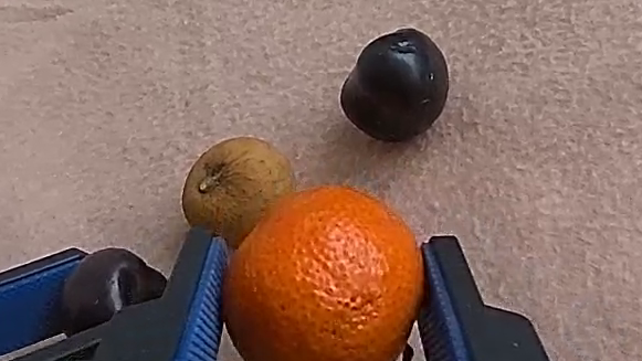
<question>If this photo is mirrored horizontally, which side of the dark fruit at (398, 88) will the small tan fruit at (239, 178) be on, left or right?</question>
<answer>right</answer>
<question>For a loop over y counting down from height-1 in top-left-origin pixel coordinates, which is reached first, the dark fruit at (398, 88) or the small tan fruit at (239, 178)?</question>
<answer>the small tan fruit</answer>
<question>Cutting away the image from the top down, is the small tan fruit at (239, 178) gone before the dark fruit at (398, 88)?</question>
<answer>no</answer>
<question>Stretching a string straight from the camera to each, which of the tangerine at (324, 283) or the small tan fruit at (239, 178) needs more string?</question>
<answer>the small tan fruit</answer>
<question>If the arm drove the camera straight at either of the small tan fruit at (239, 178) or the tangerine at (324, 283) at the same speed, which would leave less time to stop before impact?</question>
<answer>the tangerine</answer>
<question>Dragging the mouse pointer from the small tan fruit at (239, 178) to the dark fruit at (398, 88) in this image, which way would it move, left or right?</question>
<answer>right</answer>
